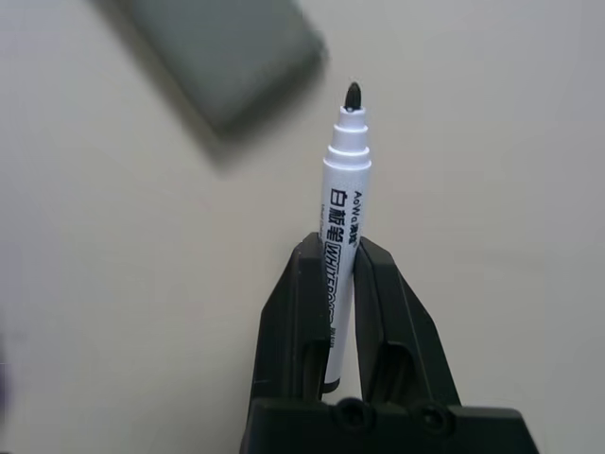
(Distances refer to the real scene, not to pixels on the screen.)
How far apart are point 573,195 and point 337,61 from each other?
0.129 m

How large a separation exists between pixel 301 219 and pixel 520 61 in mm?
126

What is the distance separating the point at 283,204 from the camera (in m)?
0.180

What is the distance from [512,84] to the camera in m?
0.171

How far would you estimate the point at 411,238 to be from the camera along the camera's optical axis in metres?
0.179

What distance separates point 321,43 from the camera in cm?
17.3

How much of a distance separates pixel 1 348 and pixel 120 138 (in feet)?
0.415

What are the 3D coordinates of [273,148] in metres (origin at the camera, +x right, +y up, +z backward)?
(-0.013, 0.039, -0.178)

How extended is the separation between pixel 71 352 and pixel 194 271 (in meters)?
0.078

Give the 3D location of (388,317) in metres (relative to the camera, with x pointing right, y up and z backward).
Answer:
(0.021, -0.021, -0.089)

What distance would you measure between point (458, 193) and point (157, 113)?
0.490 feet

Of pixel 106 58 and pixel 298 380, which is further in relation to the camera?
pixel 106 58

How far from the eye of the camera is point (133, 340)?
0.189 meters

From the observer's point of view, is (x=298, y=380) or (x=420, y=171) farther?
(x=420, y=171)

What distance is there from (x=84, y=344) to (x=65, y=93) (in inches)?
4.98

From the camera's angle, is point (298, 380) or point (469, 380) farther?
point (469, 380)

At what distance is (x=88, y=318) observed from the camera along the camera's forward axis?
18.9cm

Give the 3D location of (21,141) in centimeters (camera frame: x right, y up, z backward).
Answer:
(-14.0, 4.4, -18.4)

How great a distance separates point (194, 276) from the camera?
18.5 cm

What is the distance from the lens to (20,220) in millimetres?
187

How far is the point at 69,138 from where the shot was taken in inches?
7.20
